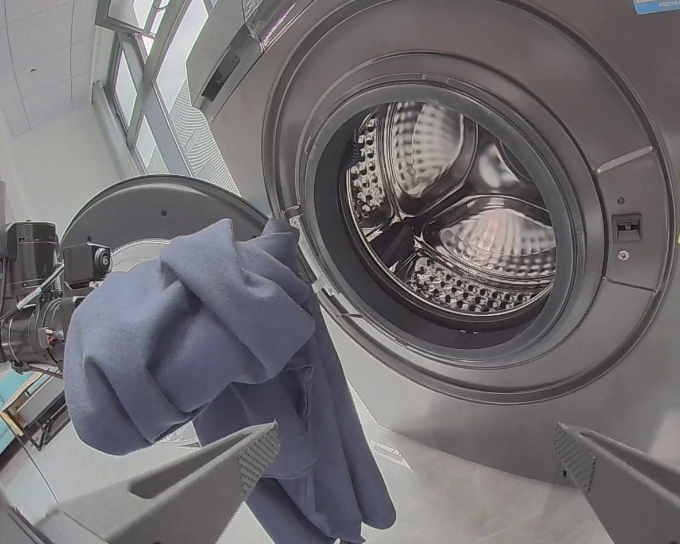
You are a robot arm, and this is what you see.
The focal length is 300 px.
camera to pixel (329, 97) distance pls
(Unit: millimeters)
274
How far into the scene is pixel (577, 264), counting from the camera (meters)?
0.185
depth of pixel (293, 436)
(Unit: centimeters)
19.9
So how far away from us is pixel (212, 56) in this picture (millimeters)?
337
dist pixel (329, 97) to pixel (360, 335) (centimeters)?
34.8
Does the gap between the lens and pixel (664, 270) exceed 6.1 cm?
Yes.
